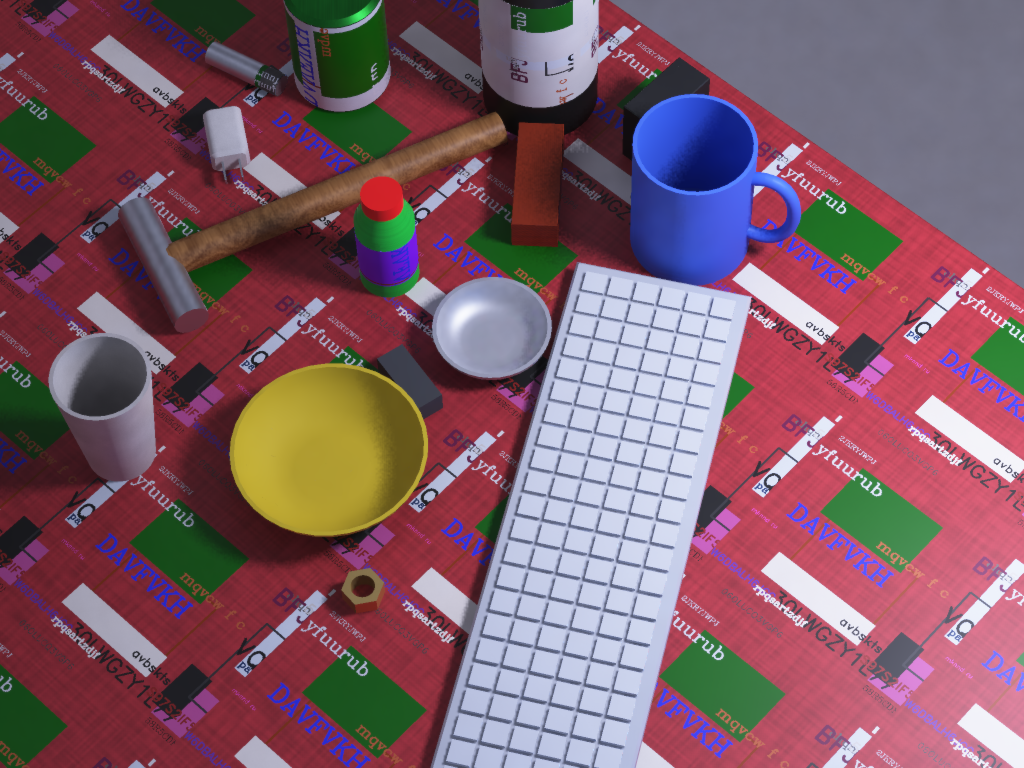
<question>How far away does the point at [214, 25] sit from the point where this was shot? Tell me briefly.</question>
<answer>Depth: 212 centimeters.</answer>
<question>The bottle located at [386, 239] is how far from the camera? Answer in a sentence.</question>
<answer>Its depth is about 193 centimeters.</answer>
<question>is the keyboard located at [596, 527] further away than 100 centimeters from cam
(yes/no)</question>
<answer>yes</answer>
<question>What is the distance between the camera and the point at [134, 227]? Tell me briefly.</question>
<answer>Maybe 200 centimeters.</answer>
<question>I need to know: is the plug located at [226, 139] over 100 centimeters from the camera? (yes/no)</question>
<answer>yes</answer>
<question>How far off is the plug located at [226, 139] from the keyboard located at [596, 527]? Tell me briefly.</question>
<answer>Looks like 43 centimeters.</answer>
